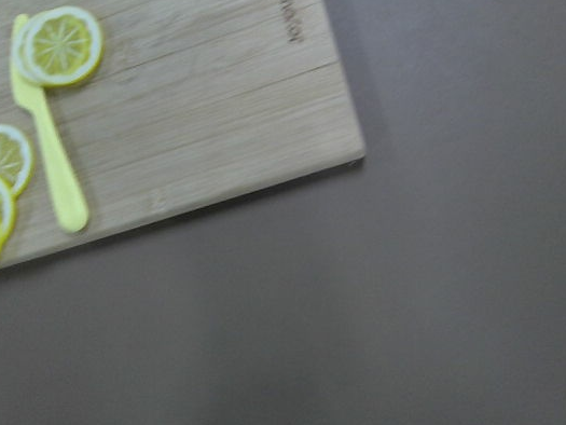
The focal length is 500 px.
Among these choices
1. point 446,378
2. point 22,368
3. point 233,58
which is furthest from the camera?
point 22,368

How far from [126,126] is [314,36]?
0.146 m

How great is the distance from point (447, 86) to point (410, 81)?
0.025 m

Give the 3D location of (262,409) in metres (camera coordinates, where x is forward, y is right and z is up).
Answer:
(0.337, -0.013, -0.130)

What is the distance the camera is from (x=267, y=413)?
1.102 ft

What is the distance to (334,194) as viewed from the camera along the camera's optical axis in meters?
0.340

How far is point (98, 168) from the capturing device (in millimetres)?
356

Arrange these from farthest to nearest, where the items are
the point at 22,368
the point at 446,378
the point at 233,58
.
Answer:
1. the point at 22,368
2. the point at 233,58
3. the point at 446,378

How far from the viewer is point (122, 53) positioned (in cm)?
36.0

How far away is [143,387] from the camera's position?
354 millimetres

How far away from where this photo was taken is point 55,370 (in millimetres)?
368

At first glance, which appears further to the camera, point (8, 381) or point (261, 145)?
point (8, 381)

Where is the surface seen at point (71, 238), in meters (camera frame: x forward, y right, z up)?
(0.355, -0.148, -0.018)

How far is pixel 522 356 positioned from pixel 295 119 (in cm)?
20.8

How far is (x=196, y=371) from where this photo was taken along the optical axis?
0.348 m

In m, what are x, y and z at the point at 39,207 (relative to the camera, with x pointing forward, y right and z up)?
(0.362, -0.174, 0.004)

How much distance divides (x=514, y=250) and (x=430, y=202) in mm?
60

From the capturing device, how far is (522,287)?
311 mm

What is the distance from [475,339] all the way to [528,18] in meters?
0.214

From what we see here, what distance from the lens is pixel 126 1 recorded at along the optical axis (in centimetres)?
36.4

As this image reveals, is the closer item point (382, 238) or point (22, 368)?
point (382, 238)

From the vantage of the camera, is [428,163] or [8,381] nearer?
[428,163]

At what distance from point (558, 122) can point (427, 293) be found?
14.0 cm
